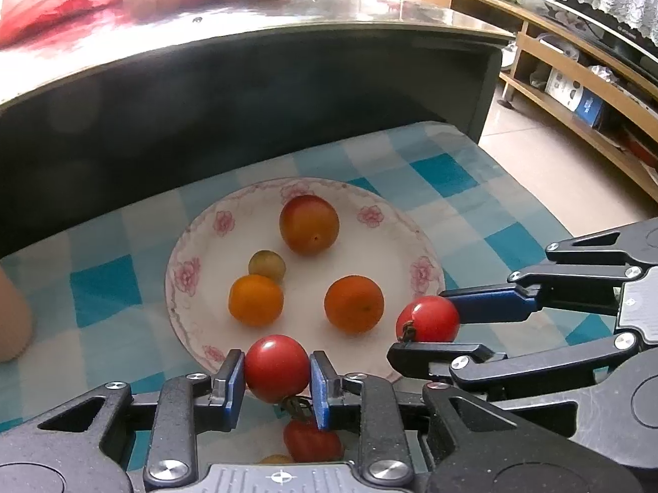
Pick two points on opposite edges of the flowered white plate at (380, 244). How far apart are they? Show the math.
True size: about 18.1 cm
Opposite edges: (167, 270), (443, 282)
Apparent size = sqrt((443 - 167)^2 + (282 - 270)^2) = 276 px
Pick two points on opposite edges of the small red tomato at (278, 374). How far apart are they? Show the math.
True size: about 2.5 cm
Opposite edges: (263, 338), (288, 396)
Apparent size = sqrt((288 - 263)^2 + (396 - 338)^2) = 63 px
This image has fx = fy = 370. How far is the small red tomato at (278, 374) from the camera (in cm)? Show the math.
Distance = focal length * true size / apparent size = 370 * 2.5 / 63 = 14.7 cm
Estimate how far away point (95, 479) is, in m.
0.051
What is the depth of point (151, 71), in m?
0.226
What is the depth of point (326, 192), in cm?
28.9
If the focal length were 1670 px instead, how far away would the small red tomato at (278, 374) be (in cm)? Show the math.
Distance = focal length * true size / apparent size = 1670 * 2.5 / 63 = 66.3 cm
